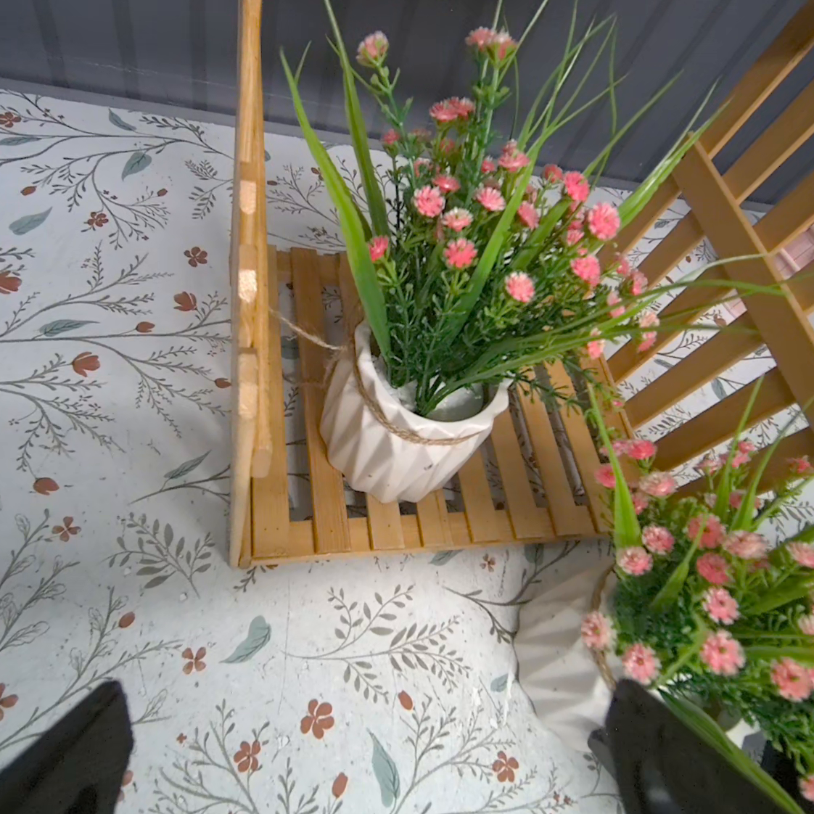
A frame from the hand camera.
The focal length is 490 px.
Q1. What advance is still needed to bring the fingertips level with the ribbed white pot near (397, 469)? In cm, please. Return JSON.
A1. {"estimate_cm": 15.5}

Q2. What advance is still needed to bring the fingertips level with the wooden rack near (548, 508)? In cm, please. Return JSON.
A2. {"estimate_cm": 20.1}

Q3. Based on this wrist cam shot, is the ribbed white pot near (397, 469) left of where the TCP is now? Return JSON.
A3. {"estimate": false}

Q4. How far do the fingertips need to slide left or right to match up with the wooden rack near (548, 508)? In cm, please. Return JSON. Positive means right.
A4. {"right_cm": 12.0}

